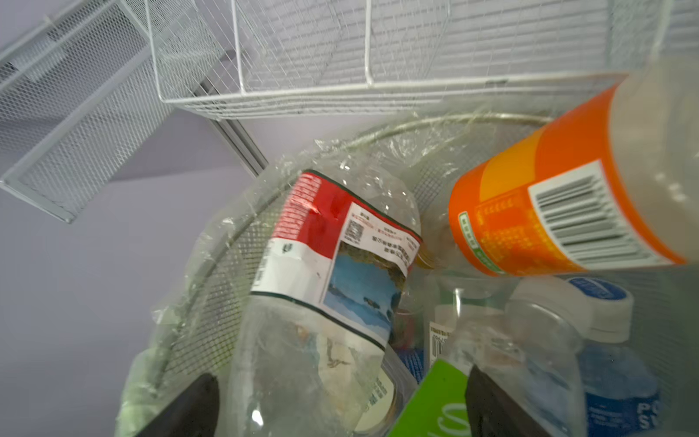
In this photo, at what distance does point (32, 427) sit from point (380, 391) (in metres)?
0.547

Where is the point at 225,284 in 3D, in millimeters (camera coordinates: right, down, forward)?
(-75, 37, 173)

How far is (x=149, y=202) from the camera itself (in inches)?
19.14

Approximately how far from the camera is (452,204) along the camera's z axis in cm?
14.4

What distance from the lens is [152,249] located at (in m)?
0.502

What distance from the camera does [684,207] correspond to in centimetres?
7.8

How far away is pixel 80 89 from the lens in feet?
1.210

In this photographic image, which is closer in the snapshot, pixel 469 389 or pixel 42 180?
pixel 469 389

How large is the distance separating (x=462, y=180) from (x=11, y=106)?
483 millimetres

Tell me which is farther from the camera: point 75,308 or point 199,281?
point 75,308

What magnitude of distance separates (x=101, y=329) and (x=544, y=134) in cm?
60.9

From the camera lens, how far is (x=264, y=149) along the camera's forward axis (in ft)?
1.985

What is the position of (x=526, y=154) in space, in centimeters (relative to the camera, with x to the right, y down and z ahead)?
(6.5, -2.2, 11.0)

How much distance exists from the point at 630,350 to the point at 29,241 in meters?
0.600

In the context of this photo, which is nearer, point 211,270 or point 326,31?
point 211,270

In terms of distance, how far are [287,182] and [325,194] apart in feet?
0.121

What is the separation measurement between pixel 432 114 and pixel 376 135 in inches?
1.32

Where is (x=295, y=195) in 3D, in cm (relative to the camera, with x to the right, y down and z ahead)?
(-3.0, -1.2, 16.2)

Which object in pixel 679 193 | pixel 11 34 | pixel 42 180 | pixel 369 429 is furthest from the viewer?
pixel 11 34

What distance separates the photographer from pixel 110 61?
392mm

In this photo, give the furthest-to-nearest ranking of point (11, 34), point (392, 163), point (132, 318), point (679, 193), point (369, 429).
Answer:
point (132, 318) > point (11, 34) > point (392, 163) > point (369, 429) > point (679, 193)

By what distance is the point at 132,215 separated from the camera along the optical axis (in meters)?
0.468

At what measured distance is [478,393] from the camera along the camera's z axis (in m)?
0.085
